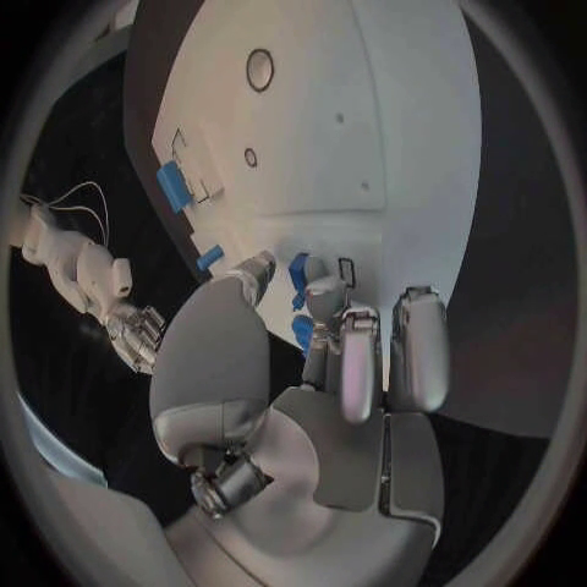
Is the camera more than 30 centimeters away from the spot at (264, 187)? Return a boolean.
false
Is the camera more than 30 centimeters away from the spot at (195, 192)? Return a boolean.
false
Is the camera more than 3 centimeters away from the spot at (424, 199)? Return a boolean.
true
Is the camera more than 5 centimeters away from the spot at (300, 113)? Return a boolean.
true
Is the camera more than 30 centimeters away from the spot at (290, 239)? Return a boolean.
false
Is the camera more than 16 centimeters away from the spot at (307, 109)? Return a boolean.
false
